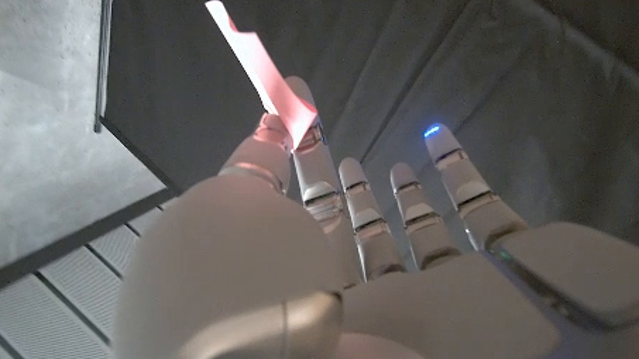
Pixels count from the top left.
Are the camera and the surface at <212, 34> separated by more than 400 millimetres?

Yes

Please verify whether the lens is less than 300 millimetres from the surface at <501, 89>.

No

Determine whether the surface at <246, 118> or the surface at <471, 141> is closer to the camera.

The surface at <471, 141>

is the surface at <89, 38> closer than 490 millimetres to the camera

No

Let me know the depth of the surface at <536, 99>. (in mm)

488 millimetres

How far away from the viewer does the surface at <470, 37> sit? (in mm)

502 millimetres

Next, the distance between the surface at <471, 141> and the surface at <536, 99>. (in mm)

104 millimetres

